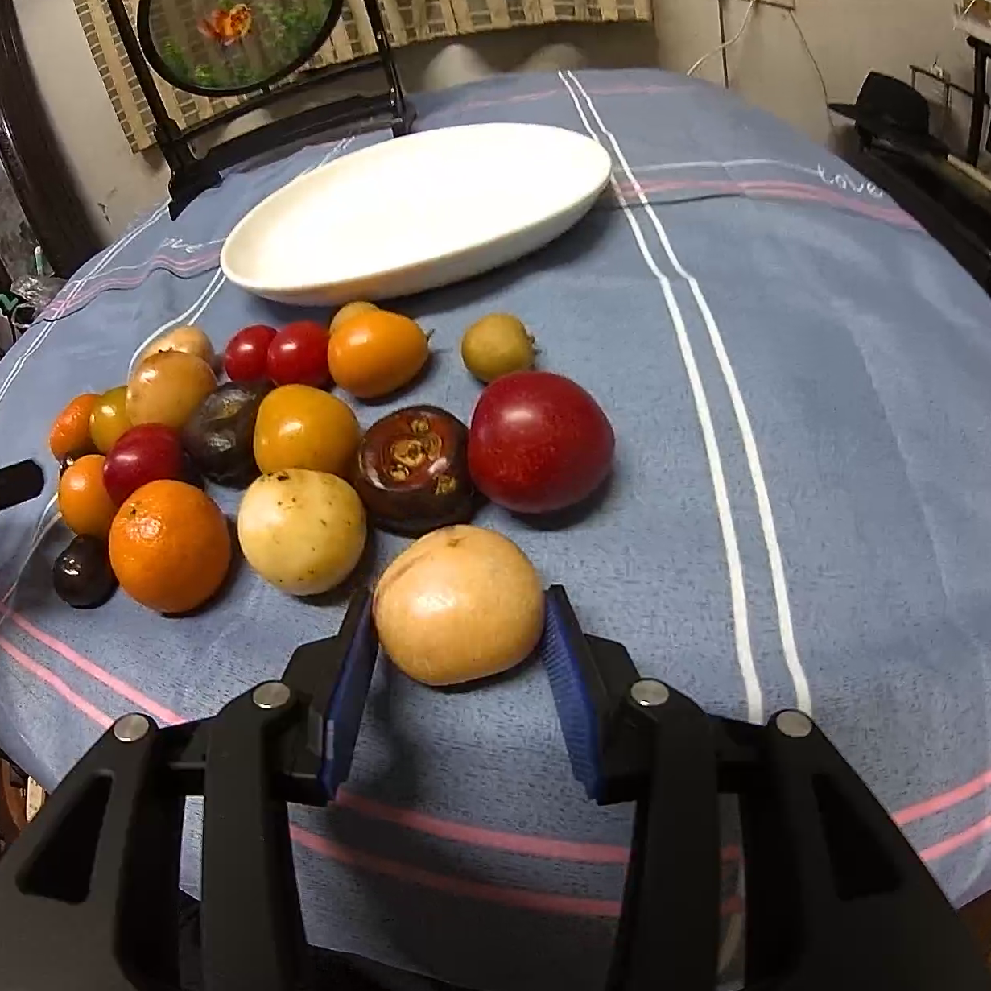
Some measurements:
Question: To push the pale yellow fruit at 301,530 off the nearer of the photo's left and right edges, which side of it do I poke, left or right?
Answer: Right.

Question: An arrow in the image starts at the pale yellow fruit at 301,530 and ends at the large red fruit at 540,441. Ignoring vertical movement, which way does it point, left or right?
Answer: Right.

